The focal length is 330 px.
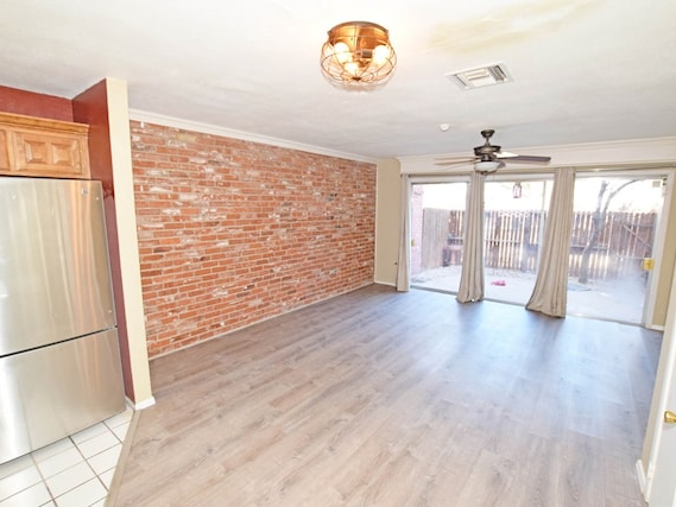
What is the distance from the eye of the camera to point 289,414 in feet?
8.18

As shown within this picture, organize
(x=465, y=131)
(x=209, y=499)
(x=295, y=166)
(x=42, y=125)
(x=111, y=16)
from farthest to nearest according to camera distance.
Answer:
(x=295, y=166) → (x=465, y=131) → (x=42, y=125) → (x=209, y=499) → (x=111, y=16)

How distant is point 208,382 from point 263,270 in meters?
1.66

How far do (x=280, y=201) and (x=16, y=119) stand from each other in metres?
2.66

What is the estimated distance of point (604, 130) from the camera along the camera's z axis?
11.3ft

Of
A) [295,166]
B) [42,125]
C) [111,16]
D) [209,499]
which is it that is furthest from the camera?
[295,166]

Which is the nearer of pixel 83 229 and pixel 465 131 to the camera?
pixel 83 229

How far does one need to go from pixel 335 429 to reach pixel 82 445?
169 centimetres

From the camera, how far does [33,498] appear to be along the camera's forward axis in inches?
70.7

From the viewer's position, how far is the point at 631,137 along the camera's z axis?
12.5 feet

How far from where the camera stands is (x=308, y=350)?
3541 mm

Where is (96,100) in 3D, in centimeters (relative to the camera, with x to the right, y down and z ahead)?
(-165, -105, 227)

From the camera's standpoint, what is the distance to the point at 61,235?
2124 mm

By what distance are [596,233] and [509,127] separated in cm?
255

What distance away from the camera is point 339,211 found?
17.6 ft

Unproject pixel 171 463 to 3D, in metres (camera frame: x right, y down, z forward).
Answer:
(-1.01, 1.28, 2.01)

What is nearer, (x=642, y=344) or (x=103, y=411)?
(x=103, y=411)

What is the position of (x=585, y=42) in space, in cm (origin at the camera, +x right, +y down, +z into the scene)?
(122, -105, 162)

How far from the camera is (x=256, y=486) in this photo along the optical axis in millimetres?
1860

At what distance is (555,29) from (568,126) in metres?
2.25

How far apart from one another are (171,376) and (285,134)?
9.27 feet

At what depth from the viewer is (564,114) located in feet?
9.48
